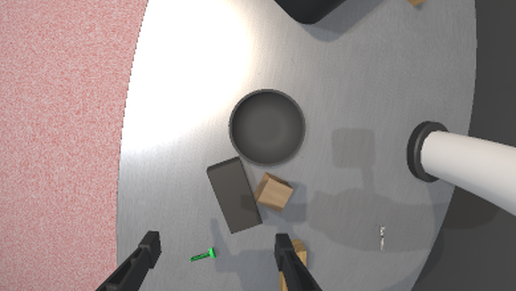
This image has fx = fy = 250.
Is the bolt near [382, 237] left or right of the gripper, and by how much? Use a full sentence.

Measured sideways from the fingers, the position of the bolt near [382, 237] is 0.232 m to the right.

What move do the gripper fingers need, in their own frame, to reach the bolt near [204, 255]? Use a full sentence.

The move that takes the tool tip to the bolt near [204, 255], in its own frame, is 0.029 m to the left, 0.102 m down and 0.153 m forward.

Left or right: which way must the jaws travel to line up with the block near [272, 192]? Use a full sentence.

Horizontally, the block near [272, 192] is offset from the gripper to the right.

what correction lines the end effector up with the bowl near [267, 128]? horizontal and vertical
Use a full sentence.

To center the bowl near [267, 128] on the tool axis, the gripper moves 0.048 m to the right and 0.060 m up.

